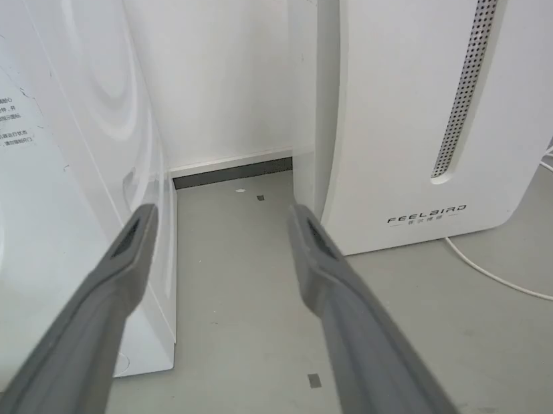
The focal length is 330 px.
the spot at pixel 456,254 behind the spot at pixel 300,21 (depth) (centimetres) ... 22.5
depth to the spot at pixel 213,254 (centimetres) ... 73.0
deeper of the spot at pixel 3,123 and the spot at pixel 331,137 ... spot at pixel 331,137
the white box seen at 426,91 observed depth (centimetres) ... 46.6
